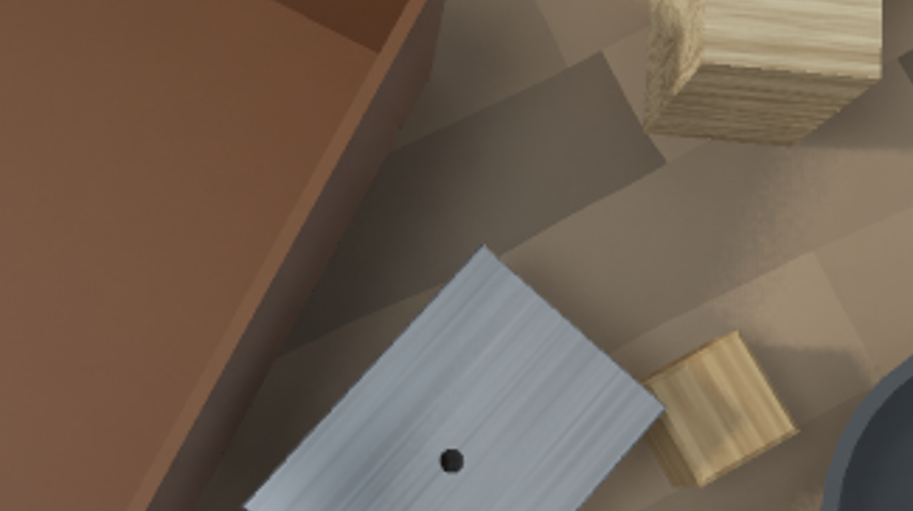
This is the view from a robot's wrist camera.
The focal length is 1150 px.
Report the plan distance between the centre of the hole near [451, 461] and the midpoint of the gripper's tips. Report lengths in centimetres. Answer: 3.6 centimetres
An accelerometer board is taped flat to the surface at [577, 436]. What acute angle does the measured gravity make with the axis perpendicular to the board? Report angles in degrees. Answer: 0°
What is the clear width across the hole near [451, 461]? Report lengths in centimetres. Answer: 0.4 centimetres
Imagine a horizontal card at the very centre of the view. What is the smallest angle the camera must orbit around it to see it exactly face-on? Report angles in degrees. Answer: 12°
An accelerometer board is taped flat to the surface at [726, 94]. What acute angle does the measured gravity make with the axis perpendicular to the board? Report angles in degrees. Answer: 90°
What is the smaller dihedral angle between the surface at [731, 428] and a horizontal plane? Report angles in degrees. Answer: 0°
